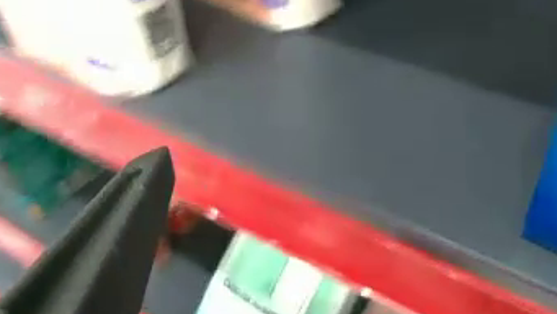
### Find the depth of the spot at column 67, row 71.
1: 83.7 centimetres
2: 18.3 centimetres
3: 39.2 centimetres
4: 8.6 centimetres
3

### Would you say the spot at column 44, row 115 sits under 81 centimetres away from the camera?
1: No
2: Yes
2

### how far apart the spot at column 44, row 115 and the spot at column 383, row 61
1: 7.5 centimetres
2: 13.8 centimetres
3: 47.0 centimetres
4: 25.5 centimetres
4

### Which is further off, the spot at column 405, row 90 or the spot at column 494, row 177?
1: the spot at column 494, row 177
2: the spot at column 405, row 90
2

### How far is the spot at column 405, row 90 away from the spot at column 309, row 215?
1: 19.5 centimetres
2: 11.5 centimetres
2

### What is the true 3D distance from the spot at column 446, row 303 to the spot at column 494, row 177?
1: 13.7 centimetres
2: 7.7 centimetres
2

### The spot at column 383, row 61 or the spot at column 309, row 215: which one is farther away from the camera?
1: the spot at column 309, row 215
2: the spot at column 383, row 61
2

